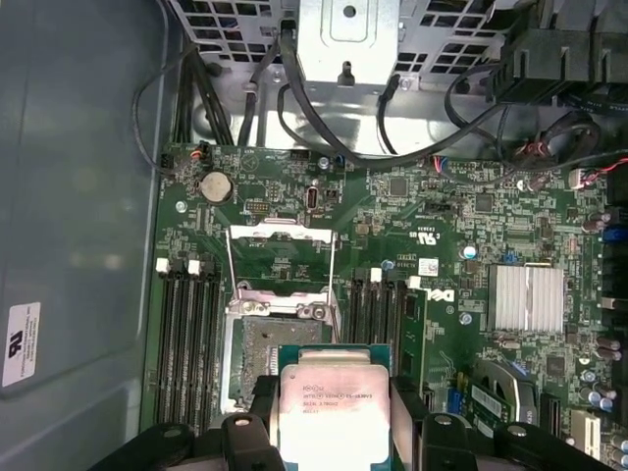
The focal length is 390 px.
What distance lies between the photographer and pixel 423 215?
0.26 m

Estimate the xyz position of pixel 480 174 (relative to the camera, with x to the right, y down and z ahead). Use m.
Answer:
(0.115, -0.045, 0.264)

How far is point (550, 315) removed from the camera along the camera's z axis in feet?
0.81

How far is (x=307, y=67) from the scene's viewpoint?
0.607ft

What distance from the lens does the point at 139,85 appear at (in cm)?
23.3

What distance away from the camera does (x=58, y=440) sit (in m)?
0.18

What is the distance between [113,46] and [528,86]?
0.22 metres

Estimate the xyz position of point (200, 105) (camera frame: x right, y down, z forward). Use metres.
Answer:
(-0.081, -0.098, 0.284)

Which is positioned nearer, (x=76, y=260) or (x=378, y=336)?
(x=76, y=260)

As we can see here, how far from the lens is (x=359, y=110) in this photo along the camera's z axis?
0.921ft

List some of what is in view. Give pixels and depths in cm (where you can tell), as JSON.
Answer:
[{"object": "cpu cover", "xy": [282, 233]}, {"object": "motherboard", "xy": [461, 210], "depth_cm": 26.1}]

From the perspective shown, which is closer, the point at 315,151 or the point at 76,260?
the point at 76,260

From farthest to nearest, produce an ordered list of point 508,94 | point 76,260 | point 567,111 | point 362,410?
point 567,111 → point 508,94 → point 76,260 → point 362,410

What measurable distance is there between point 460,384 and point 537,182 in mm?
140

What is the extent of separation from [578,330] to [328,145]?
209 mm

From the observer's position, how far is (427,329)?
25.7cm

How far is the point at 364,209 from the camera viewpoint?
10.36 inches

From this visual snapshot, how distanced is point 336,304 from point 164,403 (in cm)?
13.0
